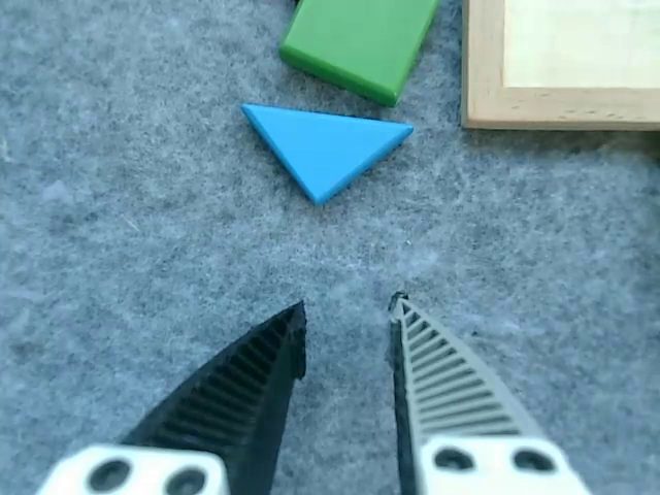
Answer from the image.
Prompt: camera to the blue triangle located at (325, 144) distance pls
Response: about 122 mm

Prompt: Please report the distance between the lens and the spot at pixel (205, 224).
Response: about 128 mm

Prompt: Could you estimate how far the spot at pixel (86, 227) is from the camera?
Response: about 128 mm

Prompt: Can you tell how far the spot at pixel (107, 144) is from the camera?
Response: about 129 mm

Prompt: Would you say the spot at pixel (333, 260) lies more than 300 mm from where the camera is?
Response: no

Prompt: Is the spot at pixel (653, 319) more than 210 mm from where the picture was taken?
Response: no

